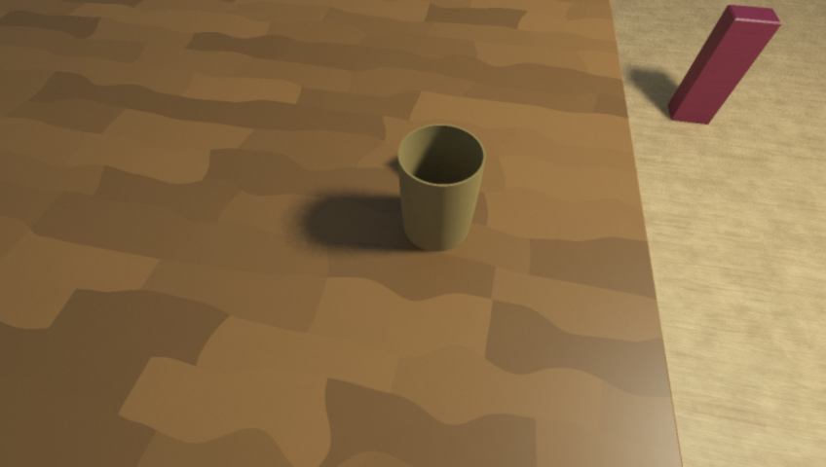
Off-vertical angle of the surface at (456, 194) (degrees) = 0
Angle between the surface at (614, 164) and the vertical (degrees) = 90
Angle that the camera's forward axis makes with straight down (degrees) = 35
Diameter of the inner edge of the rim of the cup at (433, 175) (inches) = 2.4
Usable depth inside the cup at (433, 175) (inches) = 3.4
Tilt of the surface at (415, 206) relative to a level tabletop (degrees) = 89
